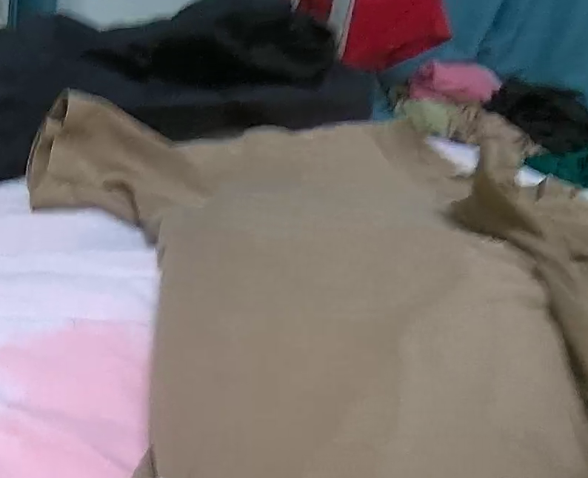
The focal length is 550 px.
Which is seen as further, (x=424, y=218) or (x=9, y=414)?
(x=424, y=218)

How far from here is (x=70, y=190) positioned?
0.384 m

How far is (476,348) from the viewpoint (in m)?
0.308

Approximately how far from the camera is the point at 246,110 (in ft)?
1.729

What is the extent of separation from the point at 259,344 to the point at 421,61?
1371 mm

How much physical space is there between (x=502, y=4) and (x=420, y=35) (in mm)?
456

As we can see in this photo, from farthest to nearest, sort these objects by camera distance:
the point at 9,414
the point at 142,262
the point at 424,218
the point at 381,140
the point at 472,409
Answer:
1. the point at 381,140
2. the point at 424,218
3. the point at 142,262
4. the point at 472,409
5. the point at 9,414

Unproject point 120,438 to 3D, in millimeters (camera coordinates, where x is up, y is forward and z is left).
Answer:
(-84, 223, 77)

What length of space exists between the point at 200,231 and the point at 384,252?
0.397 ft

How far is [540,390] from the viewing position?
0.957 feet

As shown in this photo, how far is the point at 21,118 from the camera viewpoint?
426 mm

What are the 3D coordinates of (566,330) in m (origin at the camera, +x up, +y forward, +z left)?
(-0.055, 0.332, -0.180)

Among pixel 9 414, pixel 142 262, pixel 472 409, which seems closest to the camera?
pixel 9 414

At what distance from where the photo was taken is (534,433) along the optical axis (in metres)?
0.262

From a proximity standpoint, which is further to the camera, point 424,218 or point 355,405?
point 424,218

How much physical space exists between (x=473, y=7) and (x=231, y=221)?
1434 mm

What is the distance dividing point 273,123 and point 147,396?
1.186ft

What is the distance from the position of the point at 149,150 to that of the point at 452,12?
1.370 meters

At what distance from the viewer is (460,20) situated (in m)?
1.515

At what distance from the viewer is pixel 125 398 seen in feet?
0.797

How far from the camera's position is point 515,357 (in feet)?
1.015

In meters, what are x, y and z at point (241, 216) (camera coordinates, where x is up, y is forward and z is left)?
(0.016, 0.379, 0.036)
